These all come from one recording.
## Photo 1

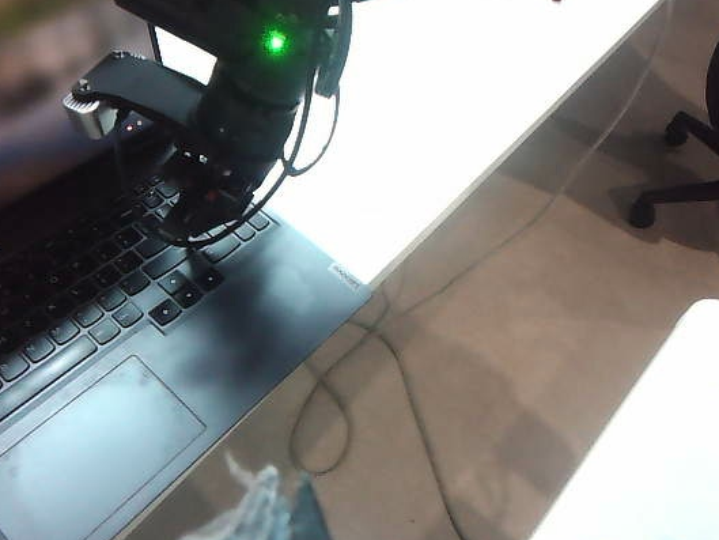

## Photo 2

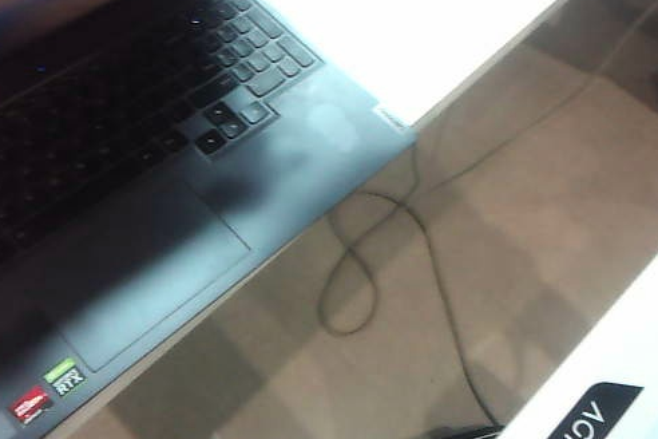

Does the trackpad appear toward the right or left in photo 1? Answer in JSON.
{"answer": "left"}
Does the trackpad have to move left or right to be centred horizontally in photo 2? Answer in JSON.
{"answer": "right"}
